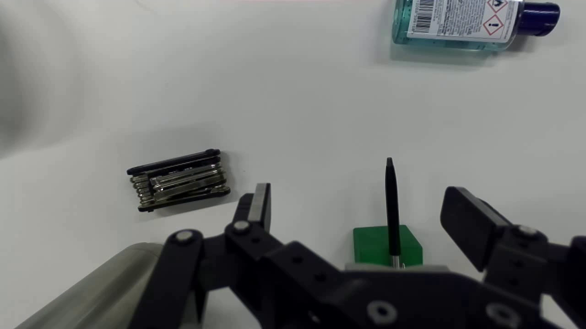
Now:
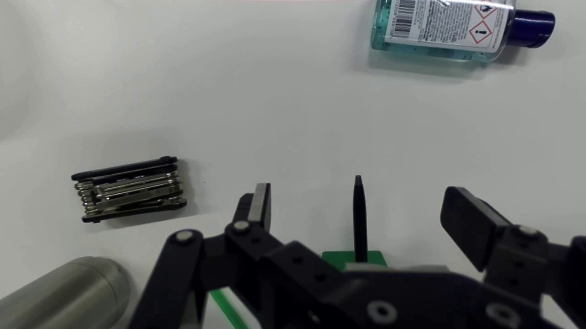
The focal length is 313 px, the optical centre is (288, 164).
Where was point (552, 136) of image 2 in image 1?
[558, 114]
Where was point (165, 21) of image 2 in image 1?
[202, 26]
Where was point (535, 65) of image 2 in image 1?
[542, 51]
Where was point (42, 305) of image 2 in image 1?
[116, 283]
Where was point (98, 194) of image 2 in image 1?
[155, 186]
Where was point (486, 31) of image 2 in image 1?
[498, 23]
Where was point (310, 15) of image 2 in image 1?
[336, 15]
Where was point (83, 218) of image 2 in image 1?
[139, 208]
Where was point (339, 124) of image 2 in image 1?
[365, 113]
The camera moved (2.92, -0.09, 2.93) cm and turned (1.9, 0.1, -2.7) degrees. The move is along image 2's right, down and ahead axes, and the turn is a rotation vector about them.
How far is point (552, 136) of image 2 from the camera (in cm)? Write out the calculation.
In image 1: (558, 114)
Lens distortion: small
Without the rotation = (558, 114) rotated by (-1.9, -0.1, 2.7) degrees = (558, 137)
Disparity in x = 558 - 552 = 6 px, too small to triangulate
Estimated depth ~ 24.3 cm
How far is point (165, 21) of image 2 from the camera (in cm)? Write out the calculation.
In image 1: (202, 26)
Lens distortion: small
Without the rotation = (202, 26) rotated by (-1.9, -0.1, 2.7) degrees = (209, 34)
Disparity in x = 209 - 165 = 44 px
Pixels from centre = 209 - 288 = -79 px
Depth = (focal length * move right - pixels from centre * move ahead) / disparity = (313 * 2.92 - (-79) * 2.93) / 44 = (913.96 - (-231.47)) / 44 = 1145.43 / 44 = 26.0 cm
